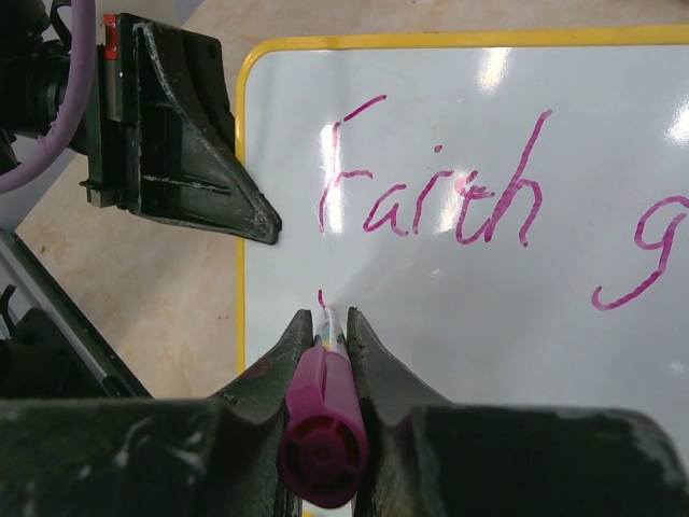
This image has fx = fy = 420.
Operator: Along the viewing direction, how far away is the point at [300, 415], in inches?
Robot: 2.8 inches
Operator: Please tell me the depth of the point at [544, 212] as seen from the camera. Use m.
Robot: 0.161 meters
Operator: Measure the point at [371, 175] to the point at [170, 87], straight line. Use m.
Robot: 0.111 meters
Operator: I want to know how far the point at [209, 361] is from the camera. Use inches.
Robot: 14.6 inches
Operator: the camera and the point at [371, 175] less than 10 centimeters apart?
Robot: no
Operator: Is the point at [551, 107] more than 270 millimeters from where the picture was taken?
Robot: no
